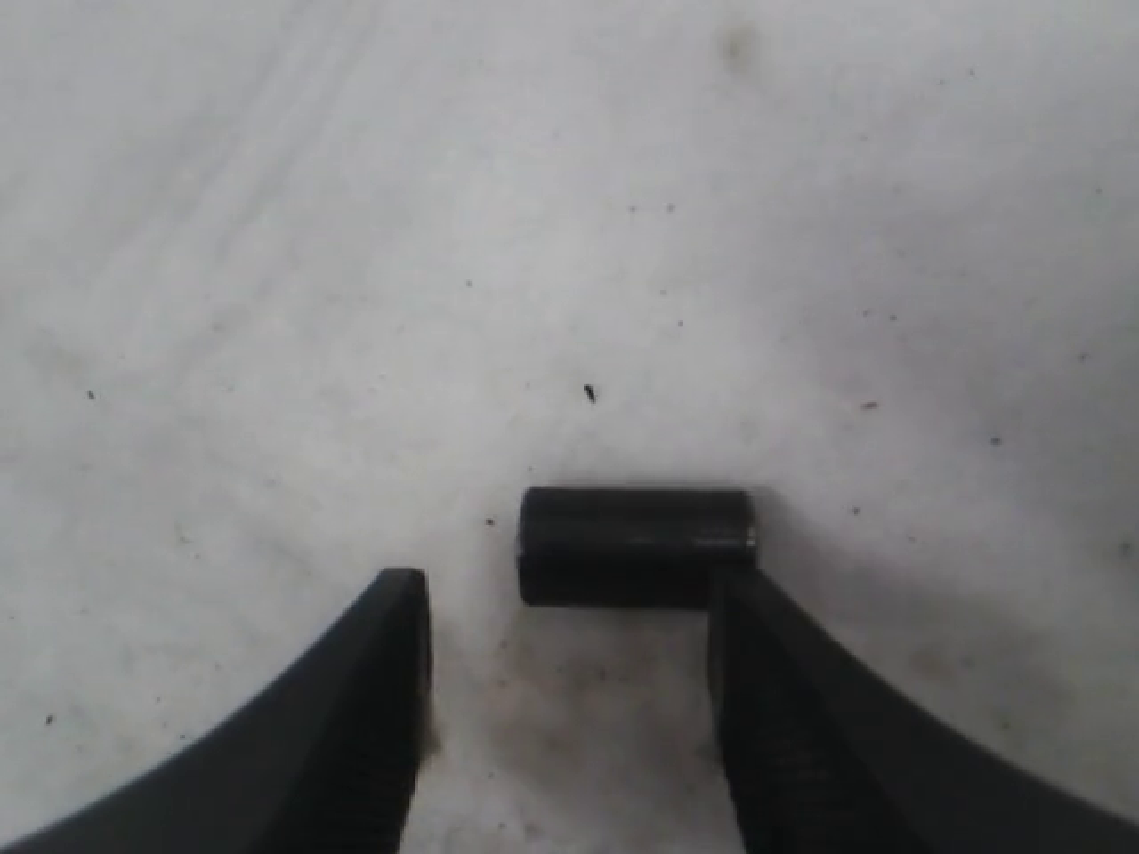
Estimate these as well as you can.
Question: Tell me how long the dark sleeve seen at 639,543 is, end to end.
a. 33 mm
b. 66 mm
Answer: a.

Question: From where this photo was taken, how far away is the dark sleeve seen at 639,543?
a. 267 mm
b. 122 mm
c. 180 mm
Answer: b.

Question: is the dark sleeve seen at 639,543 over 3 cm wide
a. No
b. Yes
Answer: a.

